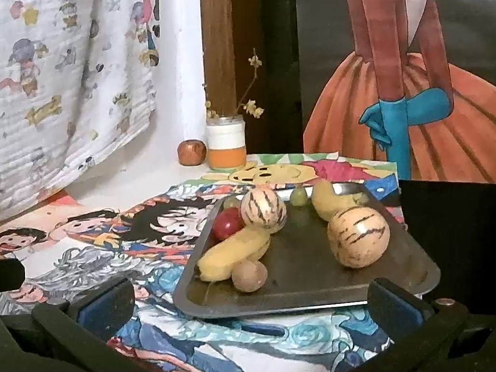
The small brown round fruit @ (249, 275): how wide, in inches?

Around 1.1in, I'd say.

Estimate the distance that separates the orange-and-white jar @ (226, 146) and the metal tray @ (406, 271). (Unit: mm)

I get 513mm.

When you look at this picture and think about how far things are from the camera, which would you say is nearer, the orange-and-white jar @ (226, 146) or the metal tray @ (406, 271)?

I'd say the metal tray.

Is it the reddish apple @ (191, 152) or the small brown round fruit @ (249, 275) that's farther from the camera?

It would be the reddish apple.

